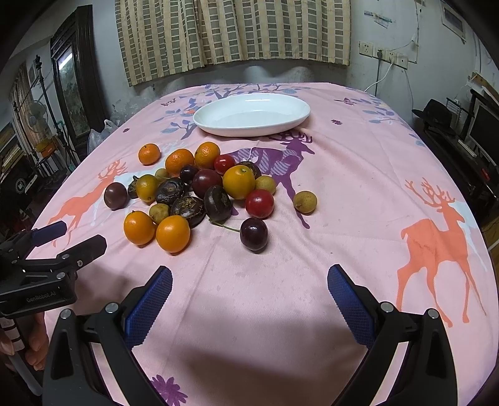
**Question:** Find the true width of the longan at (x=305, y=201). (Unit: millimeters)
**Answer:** 27

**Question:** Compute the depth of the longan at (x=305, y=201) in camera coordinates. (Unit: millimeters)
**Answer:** 200

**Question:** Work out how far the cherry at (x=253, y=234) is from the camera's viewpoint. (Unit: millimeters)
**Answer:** 173

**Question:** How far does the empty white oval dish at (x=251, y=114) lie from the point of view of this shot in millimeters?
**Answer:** 418

